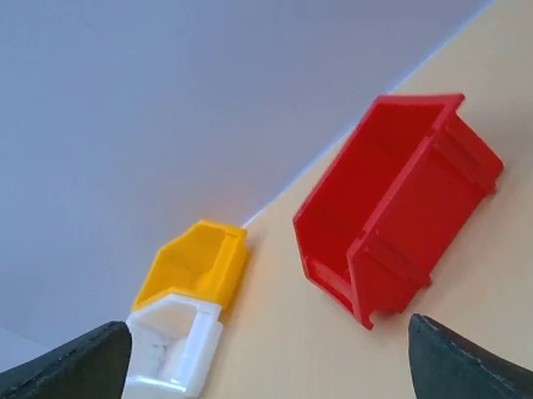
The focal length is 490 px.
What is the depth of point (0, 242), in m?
0.810
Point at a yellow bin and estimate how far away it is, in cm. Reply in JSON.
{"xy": [199, 265], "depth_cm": 76.9}
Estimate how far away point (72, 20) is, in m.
0.556
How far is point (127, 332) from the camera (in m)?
0.148
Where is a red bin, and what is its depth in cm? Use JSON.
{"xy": [411, 173], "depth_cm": 34.2}
